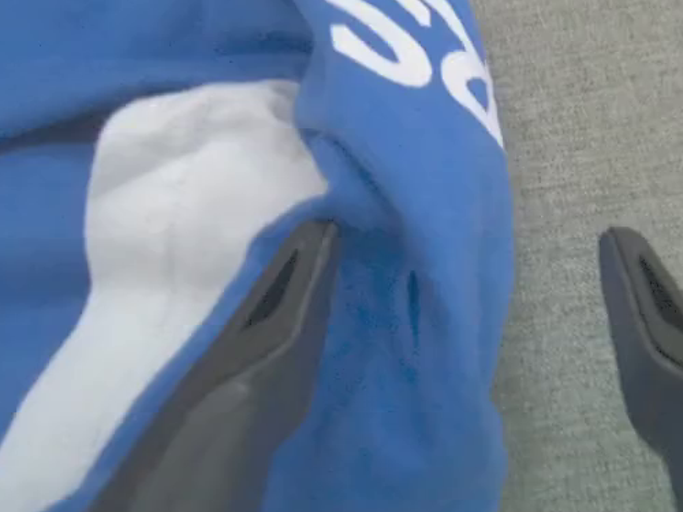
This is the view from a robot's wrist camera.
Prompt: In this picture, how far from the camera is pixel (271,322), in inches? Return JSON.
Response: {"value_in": 3.4}

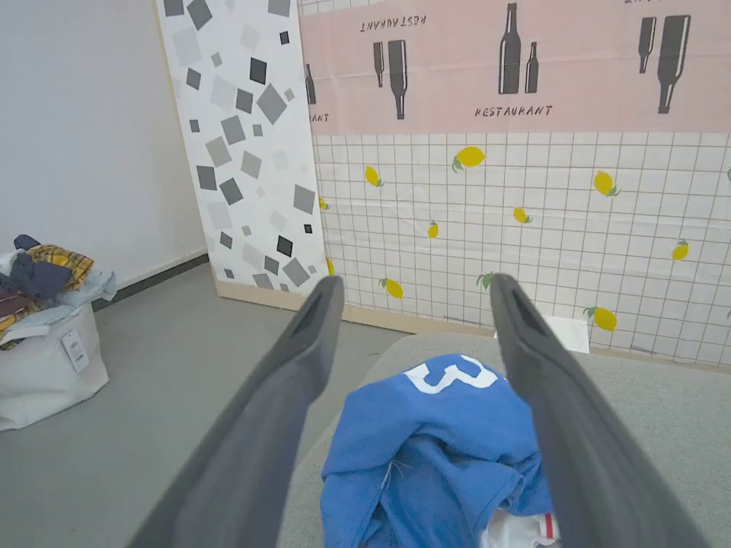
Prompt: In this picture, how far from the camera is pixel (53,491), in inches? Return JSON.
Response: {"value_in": 33.1}

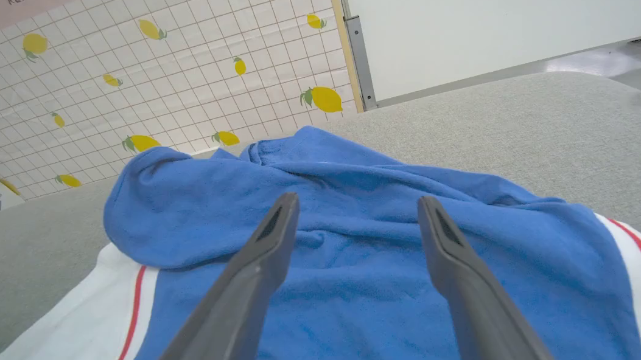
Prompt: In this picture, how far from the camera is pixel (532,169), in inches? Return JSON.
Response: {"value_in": 8.9}

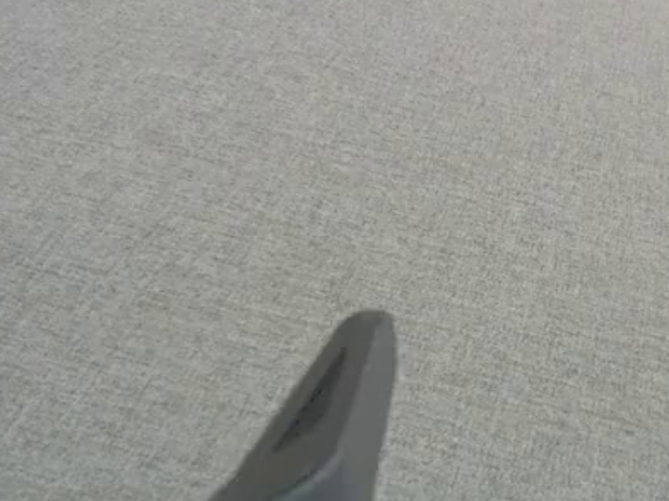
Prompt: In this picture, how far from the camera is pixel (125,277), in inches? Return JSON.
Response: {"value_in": 8.3}

